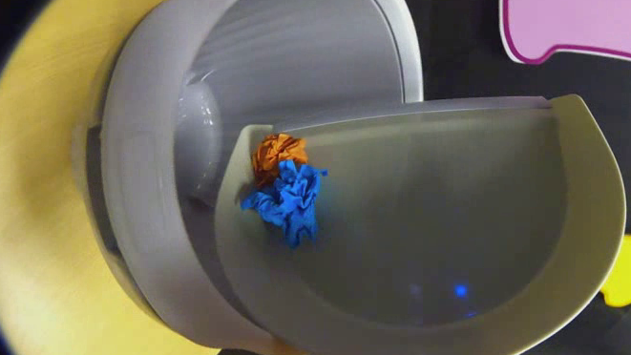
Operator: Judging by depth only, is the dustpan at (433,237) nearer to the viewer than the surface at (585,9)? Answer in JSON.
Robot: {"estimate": true}
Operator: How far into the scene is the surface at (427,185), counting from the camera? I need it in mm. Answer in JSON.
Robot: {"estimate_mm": 149}
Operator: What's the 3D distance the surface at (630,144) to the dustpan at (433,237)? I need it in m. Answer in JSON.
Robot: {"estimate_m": 0.328}
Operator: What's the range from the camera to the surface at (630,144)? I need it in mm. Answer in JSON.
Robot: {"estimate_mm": 217}
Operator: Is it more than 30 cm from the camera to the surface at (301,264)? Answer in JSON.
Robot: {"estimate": false}
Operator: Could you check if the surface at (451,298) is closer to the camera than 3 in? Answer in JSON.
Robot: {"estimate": false}
